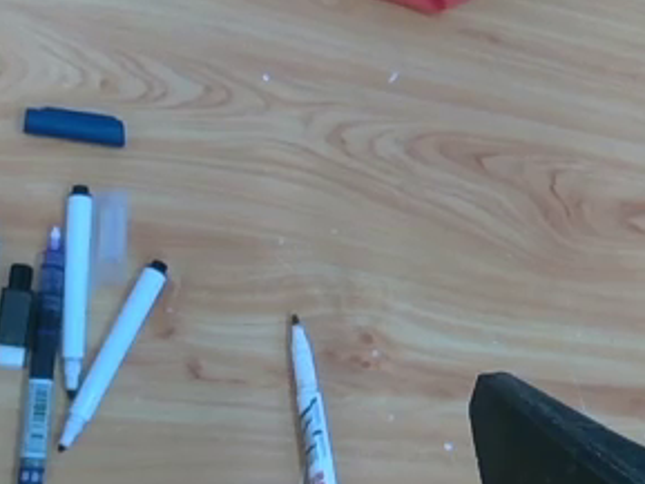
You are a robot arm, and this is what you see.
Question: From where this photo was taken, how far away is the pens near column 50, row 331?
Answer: 32.8 centimeters

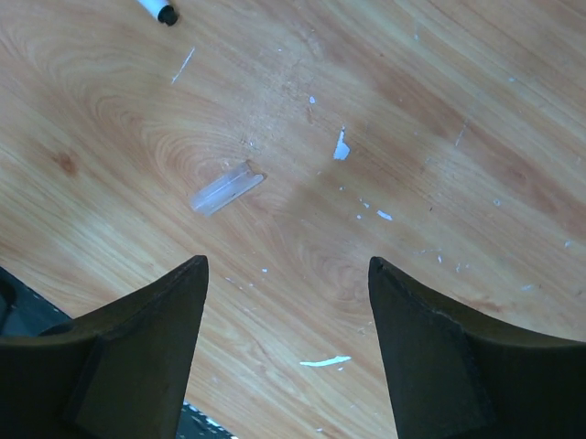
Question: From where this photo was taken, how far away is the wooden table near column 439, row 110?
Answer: 16.6 centimeters

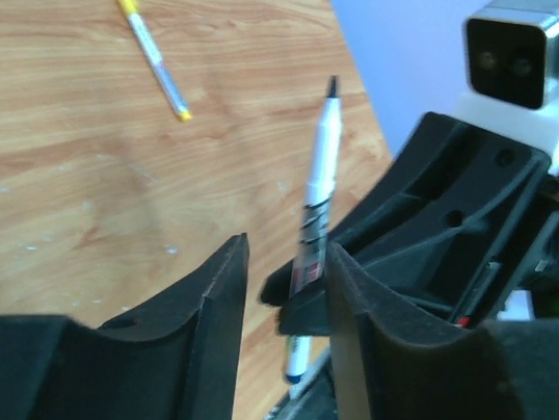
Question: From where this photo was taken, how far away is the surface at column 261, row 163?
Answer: 43.3 centimeters

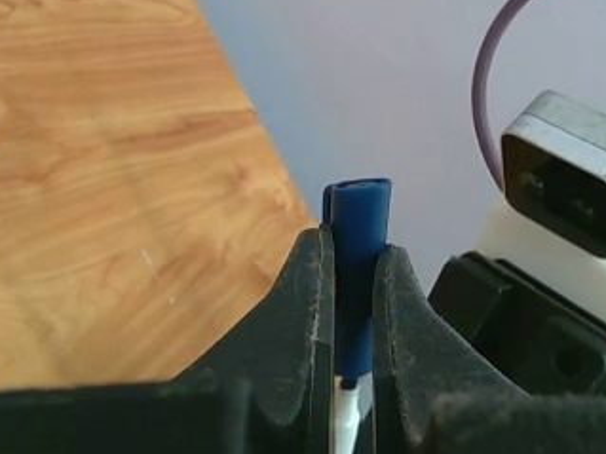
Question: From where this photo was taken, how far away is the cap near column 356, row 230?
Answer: 13.6 centimeters

